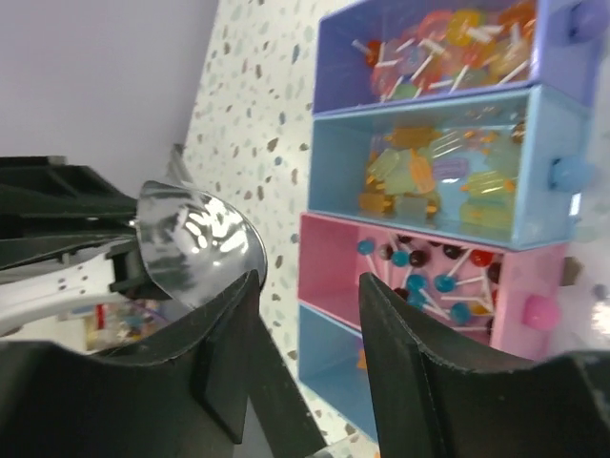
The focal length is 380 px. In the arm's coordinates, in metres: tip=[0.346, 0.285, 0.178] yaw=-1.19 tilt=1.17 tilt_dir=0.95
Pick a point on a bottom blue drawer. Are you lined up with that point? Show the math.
Bottom blue drawer: pixel (329, 345)
Spot straight below the gripper: (492, 263)
Error right in the picture ≈ -0.137 m
Error up in the picture ≈ -0.080 m
Picture right, in the arm's axes = (cos(yaw), sin(yaw)) = (cos(-1.19), sin(-1.19)) = (0.372, -0.928)
Picture up, in the arm's axes = (-sin(yaw), cos(yaw)) = (0.928, 0.372)
Move = error right × picture right + error up × picture up = -0.137 × (0.372, -0.928) + (-0.080) × (0.928, 0.372) = (-0.125, 0.097) m
Goal = tip + move = (0.346, 0.285) + (-0.125, 0.097) = (0.221, 0.382) m
Length of the move = √((-0.125)² + 0.097²) = 0.158 m
Lined up (within 0.02 m)? 0.158 ≥ 0.02, so no
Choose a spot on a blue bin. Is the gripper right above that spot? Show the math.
Blue bin: pixel (551, 176)
Spot straight below the gripper: (492, 263)
Error right in the picture ≈ 0.046 m
Error up in the picture ≈ 0.047 m
Picture right, in the arm's axes = (cos(yaw), sin(yaw)) = (cos(-1.19), sin(-1.19)) = (0.372, -0.928)
Picture up, in the arm's axes = (-sin(yaw), cos(yaw)) = (0.928, 0.372)
Move = error right × picture right + error up × picture up = 0.046 × (0.372, -0.928) + 0.047 × (0.928, 0.372) = (0.061, -0.025) m
Goal = tip + move = (0.346, 0.285) + (0.061, -0.025) = (0.407, 0.260) m
Length of the move = √(0.061² + (-0.025)²) = 0.066 m
Lined up (within 0.02 m)? 0.066 ≥ 0.02, so no
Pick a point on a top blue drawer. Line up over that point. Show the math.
Top blue drawer: pixel (566, 43)
Spot straight below the gripper: (492, 263)
Error right in the picture ≈ 0.056 m
Error up in the picture ≈ 0.110 m
Picture right, in the arm's axes = (cos(yaw), sin(yaw)) = (cos(-1.19), sin(-1.19)) = (0.372, -0.928)
Picture up, in the arm's axes = (-sin(yaw), cos(yaw)) = (0.928, 0.372)
Move = error right × picture right + error up × picture up = 0.056 × (0.372, -0.928) + 0.110 × (0.928, 0.372) = (0.123, -0.011) m
Goal = tip + move = (0.346, 0.285) + (0.123, -0.011) = (0.469, 0.274) m
Length of the move = √(0.123² + (-0.011)²) = 0.123 m
Lined up before moving (within 0.02 m)? 0.123 ≥ 0.02, so no
